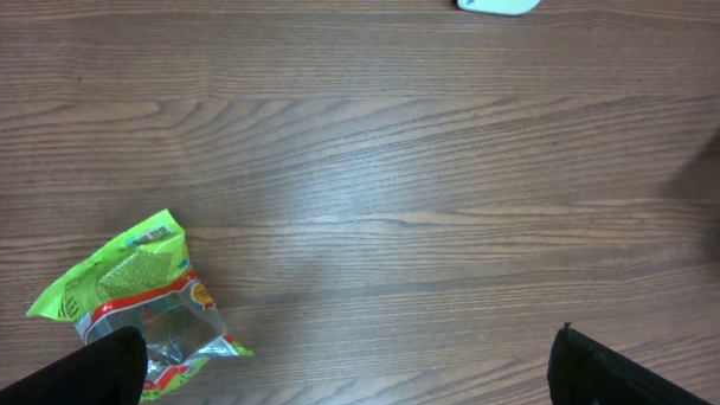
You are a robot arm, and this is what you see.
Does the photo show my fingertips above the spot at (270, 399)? yes
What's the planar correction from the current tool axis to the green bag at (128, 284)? left: 0.173 m, down: 0.115 m
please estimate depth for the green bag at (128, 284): roughly 0.308 m
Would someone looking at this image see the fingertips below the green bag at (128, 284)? yes
